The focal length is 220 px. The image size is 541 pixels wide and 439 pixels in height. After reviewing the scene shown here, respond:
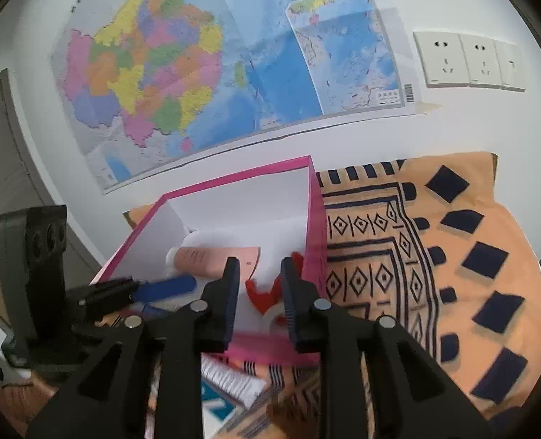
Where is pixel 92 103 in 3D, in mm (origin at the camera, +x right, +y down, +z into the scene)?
(-501, -323, 390)

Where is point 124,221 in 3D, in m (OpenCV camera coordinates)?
(-0.568, 0.013, 0.711)

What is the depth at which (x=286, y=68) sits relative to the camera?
267 millimetres

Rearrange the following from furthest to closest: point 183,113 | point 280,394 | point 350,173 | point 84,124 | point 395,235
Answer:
point 84,124 → point 183,113 → point 350,173 → point 395,235 → point 280,394

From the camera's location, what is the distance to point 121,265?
0.282 meters

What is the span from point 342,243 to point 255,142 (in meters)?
0.222

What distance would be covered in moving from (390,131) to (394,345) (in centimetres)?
32.2

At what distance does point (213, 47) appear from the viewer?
26.3 centimetres

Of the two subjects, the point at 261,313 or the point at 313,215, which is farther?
the point at 261,313

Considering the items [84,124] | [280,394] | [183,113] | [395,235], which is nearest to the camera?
[280,394]

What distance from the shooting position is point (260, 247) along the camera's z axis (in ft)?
1.090

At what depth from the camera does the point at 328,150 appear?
336mm

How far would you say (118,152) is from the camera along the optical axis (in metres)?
0.481

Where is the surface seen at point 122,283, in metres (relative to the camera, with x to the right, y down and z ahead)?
(-0.138, 0.063, 0.164)

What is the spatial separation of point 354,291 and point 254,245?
178 millimetres

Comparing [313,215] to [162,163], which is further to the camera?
[162,163]

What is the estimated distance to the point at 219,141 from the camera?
383 mm

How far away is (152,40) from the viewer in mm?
261

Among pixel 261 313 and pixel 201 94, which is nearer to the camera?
pixel 261 313

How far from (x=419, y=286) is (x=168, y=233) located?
16.66 inches

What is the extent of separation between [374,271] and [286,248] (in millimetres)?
134

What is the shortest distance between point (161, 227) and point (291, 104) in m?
0.320

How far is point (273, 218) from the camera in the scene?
37.9cm
